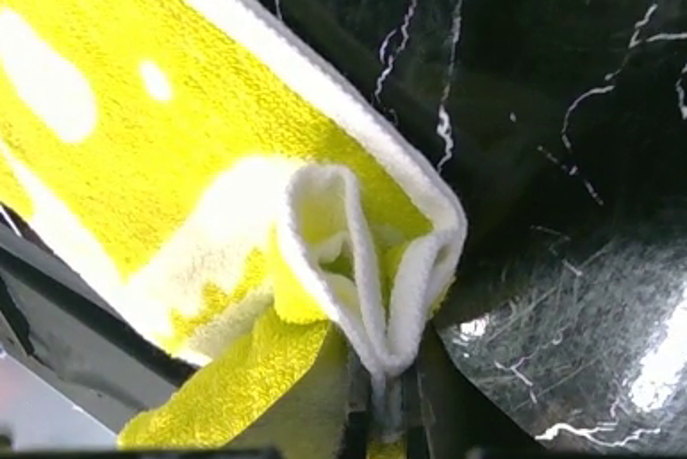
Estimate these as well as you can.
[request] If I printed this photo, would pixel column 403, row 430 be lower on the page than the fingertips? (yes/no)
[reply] yes
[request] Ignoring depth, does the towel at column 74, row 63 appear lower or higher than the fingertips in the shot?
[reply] higher
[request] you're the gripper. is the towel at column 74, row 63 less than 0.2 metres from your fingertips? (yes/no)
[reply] yes
